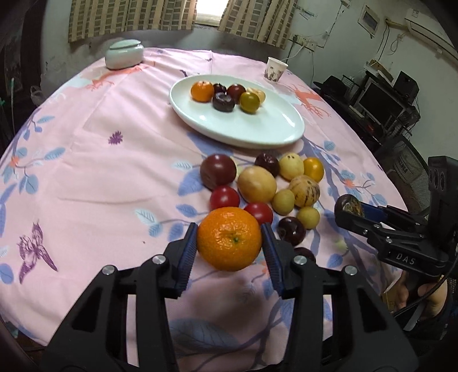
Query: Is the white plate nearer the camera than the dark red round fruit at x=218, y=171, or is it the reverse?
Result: the dark red round fruit
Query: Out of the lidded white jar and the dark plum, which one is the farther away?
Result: the lidded white jar
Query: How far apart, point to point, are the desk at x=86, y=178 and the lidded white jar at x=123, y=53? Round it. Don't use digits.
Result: forty-five centimetres
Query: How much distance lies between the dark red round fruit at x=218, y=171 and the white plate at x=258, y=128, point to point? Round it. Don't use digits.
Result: sixteen centimetres
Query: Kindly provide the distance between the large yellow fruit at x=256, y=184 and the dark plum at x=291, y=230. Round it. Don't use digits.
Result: six centimetres
